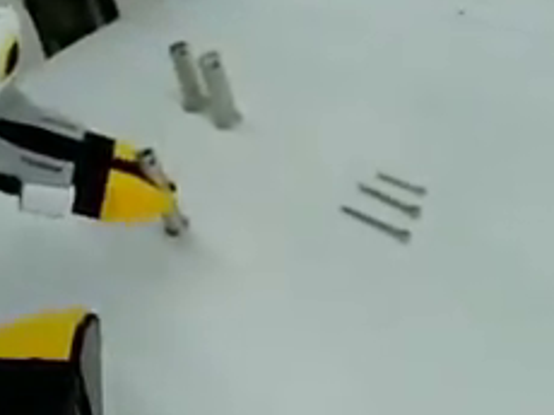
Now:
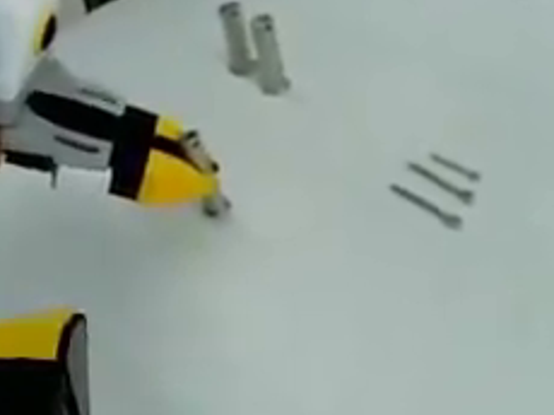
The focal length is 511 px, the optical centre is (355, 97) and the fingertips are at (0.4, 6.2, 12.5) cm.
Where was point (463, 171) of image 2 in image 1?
[410, 187]
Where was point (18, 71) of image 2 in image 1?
out of view
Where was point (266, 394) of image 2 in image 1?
[237, 402]
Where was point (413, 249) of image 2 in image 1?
[370, 267]
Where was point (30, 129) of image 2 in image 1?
out of view
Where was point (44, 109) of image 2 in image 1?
[9, 134]
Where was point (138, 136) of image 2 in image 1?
[98, 159]
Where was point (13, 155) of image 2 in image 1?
out of view
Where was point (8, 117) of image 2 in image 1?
out of view
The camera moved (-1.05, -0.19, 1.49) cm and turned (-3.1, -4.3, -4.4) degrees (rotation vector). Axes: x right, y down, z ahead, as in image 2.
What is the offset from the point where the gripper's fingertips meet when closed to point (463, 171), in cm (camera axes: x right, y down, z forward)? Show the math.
In image 1: (410, 187)
Lens distortion: small
With the camera's turn undone = (410, 187) rotated by (3.1, 4.3, 4.4) degrees = (442, 165)
Shift in x = 442 - 463 = -21 px
Pixels from centre = 442 - 355 = 87 px
Depth = (focal length × move right - pixels from centre × move ahead) / shift = (511 × (-1.05) - 87 × 1.49) / (-21) = (-536.55 - 129.63) / (-21) = -666.18 / (-21) = 31.7 cm
Right of the camera ≈ 6.9 cm
Down from the camera ≈ 4.7 cm
Offset = (right, down, depth) - fingertips = (6.9, 4.7, 31.7) - (0.4, 6.2, 12.5) = (6.5, -1.5, 19.2) cm
Would closing now pinch that exact spot? no
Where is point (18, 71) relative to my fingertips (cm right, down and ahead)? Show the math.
In image 1: out of view, so can't triangulate
Depth by eye ≈ 21.4 cm
Right of the camera ≈ -16.8 cm
Down from the camera ≈ -1.3 cm
Offset = (right, down, depth) - fingertips = (-16.8, -1.3, 21.4) - (0.4, 6.2, 12.5) = (-17.2, -7.5, 8.9) cm
Would closing now pinch that exact spot? no
